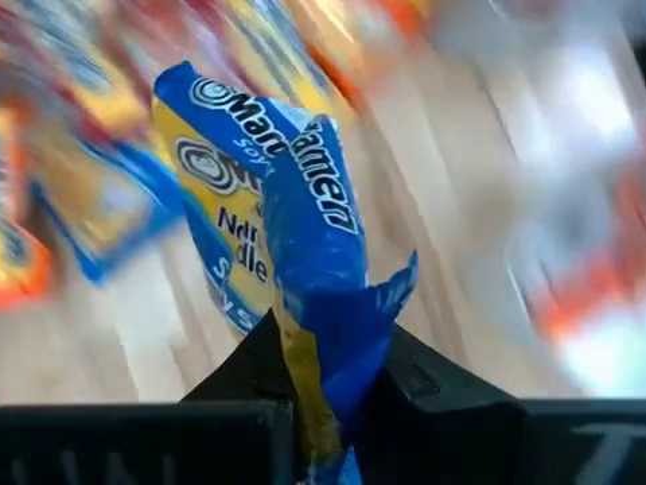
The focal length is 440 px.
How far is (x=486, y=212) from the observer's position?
1.112ft

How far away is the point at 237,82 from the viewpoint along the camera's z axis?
0.912 feet

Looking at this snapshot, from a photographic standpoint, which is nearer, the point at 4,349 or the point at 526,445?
the point at 526,445

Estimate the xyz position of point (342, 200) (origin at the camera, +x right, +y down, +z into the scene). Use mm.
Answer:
(3, -8, 79)

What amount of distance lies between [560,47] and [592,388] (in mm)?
246

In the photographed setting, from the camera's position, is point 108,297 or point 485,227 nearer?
point 108,297

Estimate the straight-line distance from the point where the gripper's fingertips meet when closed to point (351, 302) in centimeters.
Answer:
4.2

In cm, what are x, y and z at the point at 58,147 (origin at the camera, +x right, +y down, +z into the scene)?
(-16.0, -5.7, 25.3)

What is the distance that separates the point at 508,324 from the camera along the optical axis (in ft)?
1.077

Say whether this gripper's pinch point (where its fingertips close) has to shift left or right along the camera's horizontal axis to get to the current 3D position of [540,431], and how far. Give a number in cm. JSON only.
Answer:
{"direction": "right", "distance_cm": 1.7}

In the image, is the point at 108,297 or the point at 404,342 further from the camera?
the point at 108,297

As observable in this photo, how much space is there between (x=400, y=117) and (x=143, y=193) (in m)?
0.192

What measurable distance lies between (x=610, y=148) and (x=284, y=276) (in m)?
0.380

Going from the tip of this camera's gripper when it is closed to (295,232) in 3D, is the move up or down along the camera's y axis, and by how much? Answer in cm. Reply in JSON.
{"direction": "up", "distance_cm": 2.0}

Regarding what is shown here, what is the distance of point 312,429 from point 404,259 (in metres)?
0.261

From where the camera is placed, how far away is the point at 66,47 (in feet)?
0.778

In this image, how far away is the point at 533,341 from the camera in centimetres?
33.8

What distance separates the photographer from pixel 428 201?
1.090ft

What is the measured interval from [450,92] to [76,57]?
258 millimetres

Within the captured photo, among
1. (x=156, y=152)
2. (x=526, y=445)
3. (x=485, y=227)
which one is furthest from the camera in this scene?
(x=485, y=227)

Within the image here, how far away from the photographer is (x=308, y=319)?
69mm

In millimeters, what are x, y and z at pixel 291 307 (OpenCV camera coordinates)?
(-5, 10, 70)

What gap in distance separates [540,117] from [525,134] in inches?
0.73

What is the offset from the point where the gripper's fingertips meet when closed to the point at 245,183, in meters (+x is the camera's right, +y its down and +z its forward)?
(-0.021, -0.033, 0.001)

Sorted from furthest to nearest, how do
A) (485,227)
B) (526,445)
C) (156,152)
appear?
(485,227), (156,152), (526,445)

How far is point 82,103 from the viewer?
239mm

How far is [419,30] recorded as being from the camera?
0.334 metres
